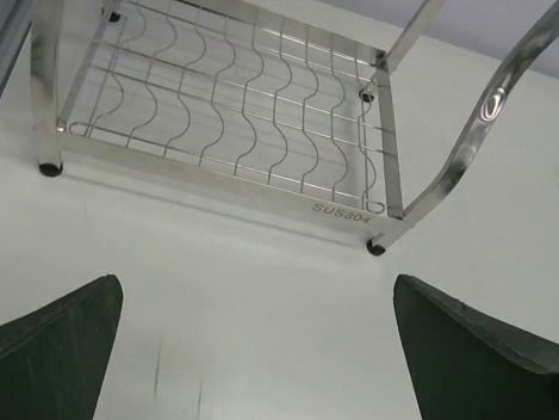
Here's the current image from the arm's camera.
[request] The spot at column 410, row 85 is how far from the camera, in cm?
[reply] Around 77.4 centimeters.
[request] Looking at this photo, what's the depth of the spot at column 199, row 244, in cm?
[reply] 50.0 centimeters.
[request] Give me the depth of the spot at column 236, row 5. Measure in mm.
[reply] Looks like 616 millimeters.
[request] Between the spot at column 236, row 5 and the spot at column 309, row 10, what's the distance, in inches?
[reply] Around 8.2 inches, point to point.
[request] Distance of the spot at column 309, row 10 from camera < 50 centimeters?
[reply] no
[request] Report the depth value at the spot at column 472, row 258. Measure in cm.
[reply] 62.3 centimeters.
